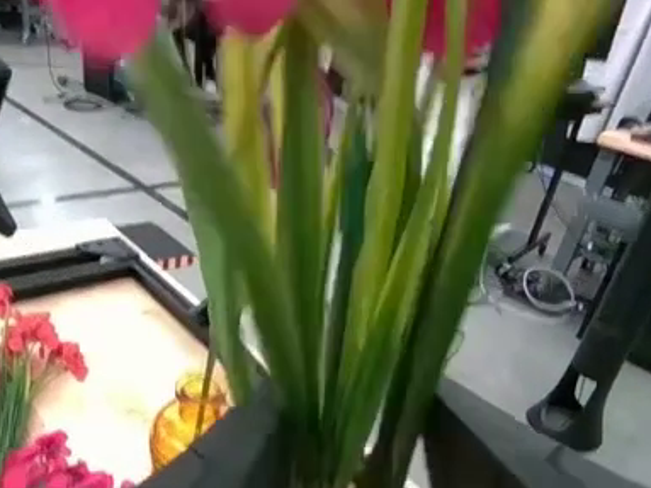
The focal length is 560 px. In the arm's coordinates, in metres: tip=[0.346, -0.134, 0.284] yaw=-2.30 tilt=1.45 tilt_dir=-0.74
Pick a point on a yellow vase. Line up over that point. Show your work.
Yellow vase: at (179, 417)
Spot straight below the gripper: below the picture
Error right in the picture ≈ -0.074 m
Error up in the picture ≈ 0.206 m
Picture right, in the arm's axes = (cos(yaw), sin(yaw)) = (cos(-2.30), sin(-2.30)) = (-0.666, -0.746)
Picture up, in the arm's axes = (-sin(yaw), cos(yaw)) = (0.746, -0.666)
Move = error right * picture right + error up * picture up = -0.074 * (-0.666, -0.746) + 0.206 * (0.746, -0.666) = (0.203, -0.082) m
New position = tip + move = (0.346, -0.134) + (0.203, -0.082) = (0.549, -0.216) m
Length of the move = sqrt(0.203^2 + (-0.082)^2) = 0.219 m
Lined up before the move (within 0.02 m)? 0.219 >= 0.02, so no
